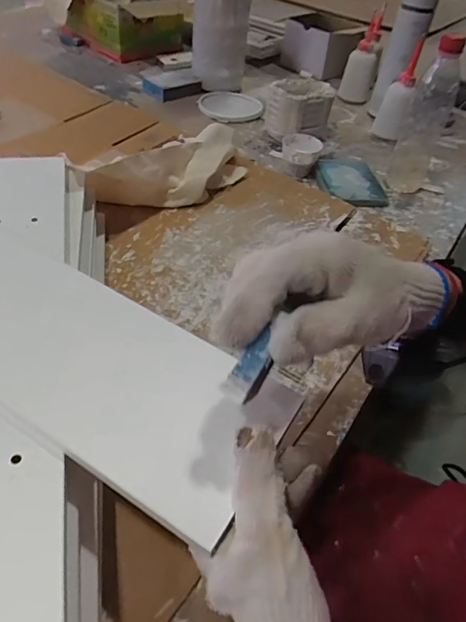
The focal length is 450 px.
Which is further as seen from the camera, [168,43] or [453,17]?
[453,17]

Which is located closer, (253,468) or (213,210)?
(253,468)

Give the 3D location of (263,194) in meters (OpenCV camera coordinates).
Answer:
(0.046, -0.172, 0.669)

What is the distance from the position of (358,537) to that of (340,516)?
25mm

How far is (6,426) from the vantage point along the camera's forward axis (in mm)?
292

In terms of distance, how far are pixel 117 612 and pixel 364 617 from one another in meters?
0.164

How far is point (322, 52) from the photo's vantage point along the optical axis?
3.701ft

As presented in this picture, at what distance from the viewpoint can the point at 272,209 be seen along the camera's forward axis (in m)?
0.651

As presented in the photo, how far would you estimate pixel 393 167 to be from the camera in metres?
0.739

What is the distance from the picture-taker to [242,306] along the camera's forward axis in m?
0.230

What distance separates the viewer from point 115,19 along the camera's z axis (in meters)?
0.937

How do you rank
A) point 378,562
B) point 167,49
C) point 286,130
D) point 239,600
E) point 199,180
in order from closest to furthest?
point 239,600
point 378,562
point 199,180
point 286,130
point 167,49

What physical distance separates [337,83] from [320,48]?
13.7cm

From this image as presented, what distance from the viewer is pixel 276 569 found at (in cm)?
23.7

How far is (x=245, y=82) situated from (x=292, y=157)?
0.398 metres

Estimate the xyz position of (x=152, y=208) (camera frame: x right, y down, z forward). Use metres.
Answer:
(-0.111, -0.142, 0.624)

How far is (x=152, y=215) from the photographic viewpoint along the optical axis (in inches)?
24.25

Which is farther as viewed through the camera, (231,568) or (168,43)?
(168,43)

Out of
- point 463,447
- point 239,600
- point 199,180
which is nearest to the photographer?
point 239,600

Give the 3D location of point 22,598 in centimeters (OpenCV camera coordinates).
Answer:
(-11.1, 15.1, 23.9)

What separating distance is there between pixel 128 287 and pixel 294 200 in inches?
11.59

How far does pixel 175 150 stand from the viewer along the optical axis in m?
0.585

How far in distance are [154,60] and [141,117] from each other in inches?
11.58
